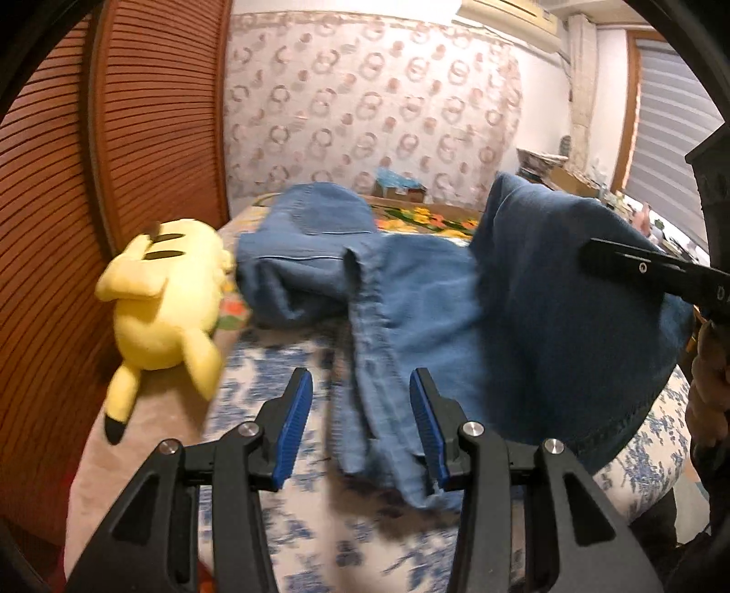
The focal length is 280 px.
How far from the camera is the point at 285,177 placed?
192.2 centimetres

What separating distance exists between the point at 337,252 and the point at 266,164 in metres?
1.988

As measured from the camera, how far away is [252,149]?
5.763ft

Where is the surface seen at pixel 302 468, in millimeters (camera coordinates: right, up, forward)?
(-40, -111, 160)

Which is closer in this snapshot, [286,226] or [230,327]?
[286,226]

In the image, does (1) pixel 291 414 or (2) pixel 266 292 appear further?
(2) pixel 266 292

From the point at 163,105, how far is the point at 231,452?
93.3 cm

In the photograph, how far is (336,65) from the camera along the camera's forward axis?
4.665ft

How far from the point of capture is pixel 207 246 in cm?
55.5

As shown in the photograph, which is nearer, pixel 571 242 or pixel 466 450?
pixel 466 450

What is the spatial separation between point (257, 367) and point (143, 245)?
456 mm

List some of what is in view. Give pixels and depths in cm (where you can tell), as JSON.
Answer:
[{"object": "louvred wooden doors", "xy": [69, 182]}, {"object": "yellow plush toy", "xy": [169, 296], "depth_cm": 38.7}, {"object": "wooden dresser", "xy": [570, 173]}]

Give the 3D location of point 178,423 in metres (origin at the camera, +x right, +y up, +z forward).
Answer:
(-0.309, -0.202, 0.362)

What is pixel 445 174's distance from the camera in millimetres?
1957

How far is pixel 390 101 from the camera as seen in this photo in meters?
1.620

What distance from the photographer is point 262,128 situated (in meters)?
1.668

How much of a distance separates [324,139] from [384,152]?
1.498 feet

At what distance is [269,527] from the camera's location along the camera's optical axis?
12.3 centimetres
